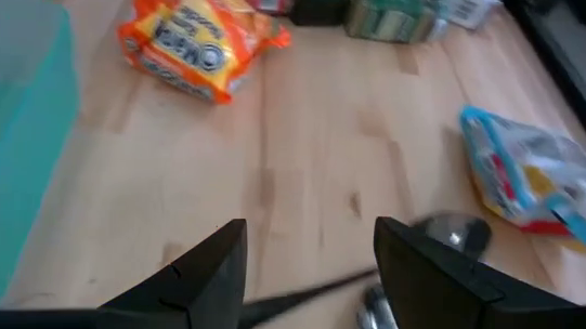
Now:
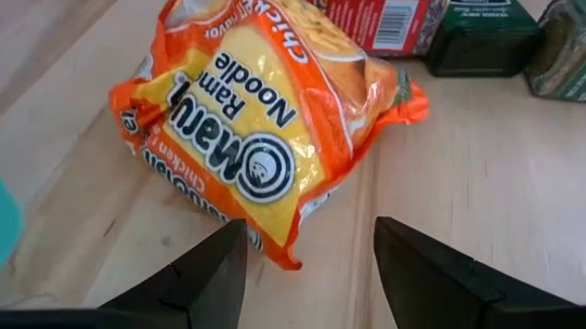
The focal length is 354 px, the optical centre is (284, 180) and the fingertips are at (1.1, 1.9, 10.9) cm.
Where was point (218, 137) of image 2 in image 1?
[187, 46]
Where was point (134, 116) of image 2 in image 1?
[133, 40]
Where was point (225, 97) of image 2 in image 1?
[188, 27]
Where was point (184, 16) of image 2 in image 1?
out of view
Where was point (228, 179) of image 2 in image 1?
[194, 65]
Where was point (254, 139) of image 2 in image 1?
[205, 45]
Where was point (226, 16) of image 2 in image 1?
out of view
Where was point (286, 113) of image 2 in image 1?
[219, 33]
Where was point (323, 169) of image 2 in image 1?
[238, 59]
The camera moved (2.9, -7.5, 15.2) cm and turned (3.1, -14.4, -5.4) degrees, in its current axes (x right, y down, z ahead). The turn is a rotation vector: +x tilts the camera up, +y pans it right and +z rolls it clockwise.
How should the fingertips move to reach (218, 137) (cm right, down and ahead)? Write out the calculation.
Same point in image 1: (187, 46)
Lens distortion: small
Corrected for the turn = (187, 46) rotated by (-3.1, 14.4, 5.4) degrees = (290, 67)
Disparity in x = 290 - 218 = 72 px
Pixels from centre = 290 - 284 = 6 px
Depth = (focal length · move right - pixels from centre · move ahead) / disparity = (354 · 2.9 - 6 · 15.2) / 72 = (1026.6 - 91.2) / 72 = 935.4 / 72 = 13.0 cm
Right of the camera = (x - centre x) · depth / focal length = (218 - 284) · 13.0 / 354 = -2.4 cm
Down from the camera = (y - centre y) · depth / focal length = (137 - 180) · 13.0 / 354 = -1.6 cm
From the fingertips = (right, down, depth) - fingertips = (-2.4, -1.6, 13.0) - (1.1, 1.9, 10.9) = (-3.5, -3.5, 2.1) cm
Would the fingertips close on that exact spot? no
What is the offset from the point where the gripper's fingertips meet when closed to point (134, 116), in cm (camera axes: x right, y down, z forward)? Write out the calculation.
Same point in image 1: (133, 40)
Lens distortion: small
Corrected for the turn = (133, 40) rotated by (-3.1, 14.4, 5.4) degrees = (243, 62)
Disparity in x = 243 - 134 = 109 px
Pixels from centre = 243 - 284 = -41 px
Depth = (focal length · move right - pixels from centre · move ahead) / disparity = (354 · 2.9 - (-41) · 15.2) / 109 = (1026.6 - (-623.2)) / 109 = 1649.8 / 109 = 15.1 cm
Right of the camera = (x - centre x) · depth / focal length = (134 - 284) · 15.1 / 354 = -6.4 cm
Down from the camera = (y - centre y) · depth / focal length = (116 - 180) · 15.1 / 354 = -2.7 cm
From the fingertips = (right, down, depth) - fingertips = (-6.4, -2.7, 15.1) - (1.1, 1.9, 10.9) = (-7.5, -4.6, 4.2) cm
Would the fingertips close on that exact spot? no
